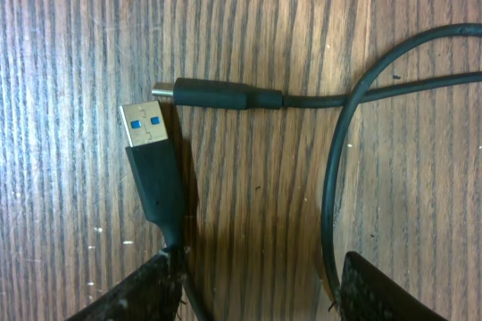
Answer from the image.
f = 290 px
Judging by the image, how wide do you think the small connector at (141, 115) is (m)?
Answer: 0.011 m
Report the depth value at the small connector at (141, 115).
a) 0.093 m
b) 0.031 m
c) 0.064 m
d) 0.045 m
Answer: a) 0.093 m
